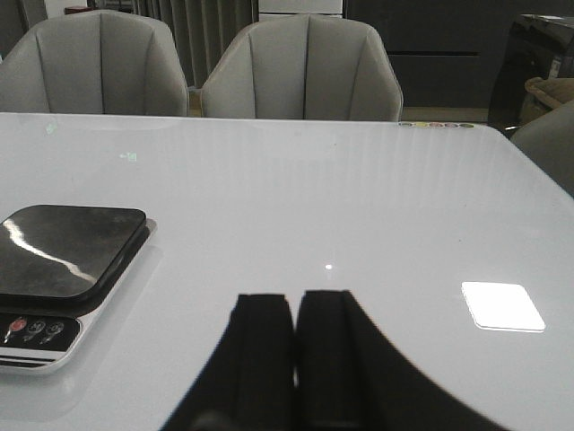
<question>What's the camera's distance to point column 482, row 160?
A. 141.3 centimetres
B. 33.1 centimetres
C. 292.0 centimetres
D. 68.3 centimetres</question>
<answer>D</answer>
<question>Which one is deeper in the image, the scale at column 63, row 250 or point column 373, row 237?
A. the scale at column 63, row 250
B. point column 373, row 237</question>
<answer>B</answer>
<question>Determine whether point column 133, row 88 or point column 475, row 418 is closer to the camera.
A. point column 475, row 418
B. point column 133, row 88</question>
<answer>A</answer>
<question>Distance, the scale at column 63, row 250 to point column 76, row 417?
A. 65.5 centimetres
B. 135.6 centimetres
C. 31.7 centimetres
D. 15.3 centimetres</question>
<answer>D</answer>
